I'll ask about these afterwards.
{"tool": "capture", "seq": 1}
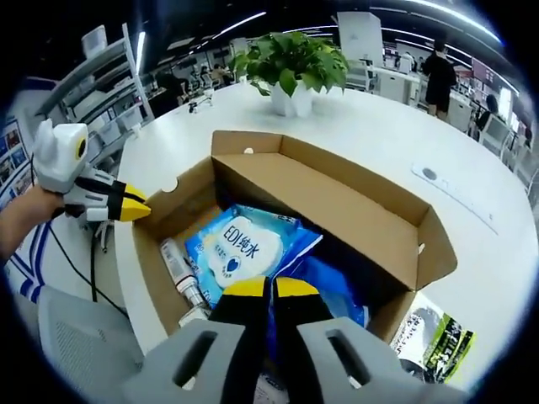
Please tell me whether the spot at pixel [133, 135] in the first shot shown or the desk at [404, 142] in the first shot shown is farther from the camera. the spot at pixel [133, 135] in the first shot shown
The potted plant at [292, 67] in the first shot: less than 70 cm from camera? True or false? true
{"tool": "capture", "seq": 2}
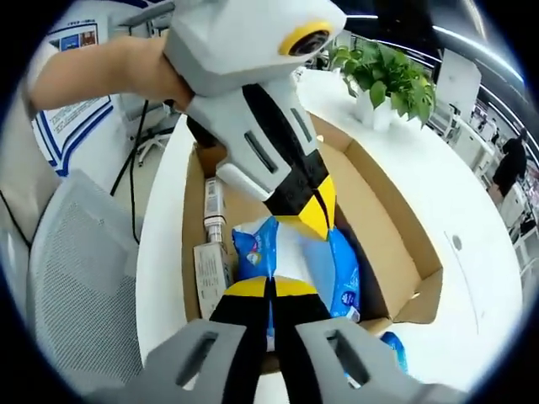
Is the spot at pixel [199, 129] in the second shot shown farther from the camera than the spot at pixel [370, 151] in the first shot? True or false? false
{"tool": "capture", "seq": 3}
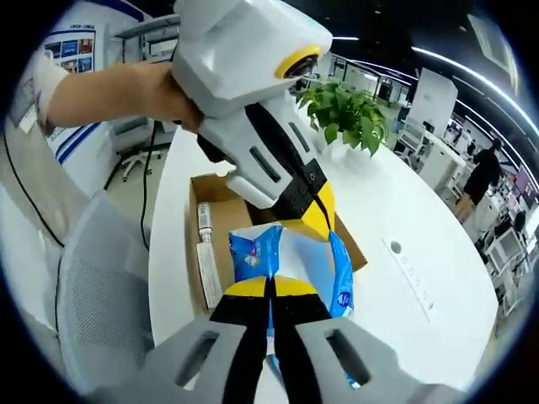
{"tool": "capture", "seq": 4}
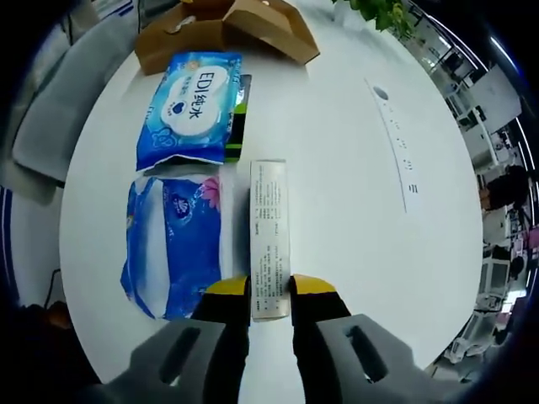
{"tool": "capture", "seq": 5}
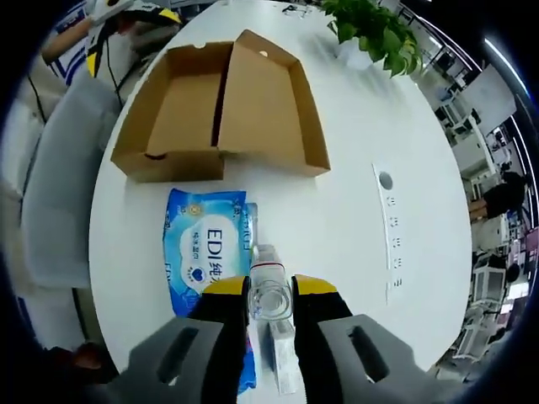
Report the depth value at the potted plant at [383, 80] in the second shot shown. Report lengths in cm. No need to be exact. about 33 cm
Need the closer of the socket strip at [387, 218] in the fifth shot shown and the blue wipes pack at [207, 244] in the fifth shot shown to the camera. the blue wipes pack
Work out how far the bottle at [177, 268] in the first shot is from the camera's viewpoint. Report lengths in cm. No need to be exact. about 19 cm
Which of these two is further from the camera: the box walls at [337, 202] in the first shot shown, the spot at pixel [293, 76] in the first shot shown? the spot at pixel [293, 76] in the first shot shown
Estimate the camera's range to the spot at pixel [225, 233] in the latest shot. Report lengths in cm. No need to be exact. about 21 cm
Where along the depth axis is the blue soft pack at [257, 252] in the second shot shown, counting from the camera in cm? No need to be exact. about 13 cm
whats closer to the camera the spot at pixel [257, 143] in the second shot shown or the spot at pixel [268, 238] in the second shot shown the spot at pixel [257, 143] in the second shot shown
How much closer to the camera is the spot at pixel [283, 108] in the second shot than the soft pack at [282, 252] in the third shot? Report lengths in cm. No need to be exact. 3 cm
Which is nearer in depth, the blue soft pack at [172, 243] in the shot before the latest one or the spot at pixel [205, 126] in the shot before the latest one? the blue soft pack at [172, 243] in the shot before the latest one
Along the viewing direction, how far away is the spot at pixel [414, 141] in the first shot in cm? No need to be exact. about 36 cm
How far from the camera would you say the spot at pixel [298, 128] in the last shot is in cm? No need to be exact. about 30 cm
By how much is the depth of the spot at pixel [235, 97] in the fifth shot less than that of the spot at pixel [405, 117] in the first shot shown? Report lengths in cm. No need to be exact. 26 cm
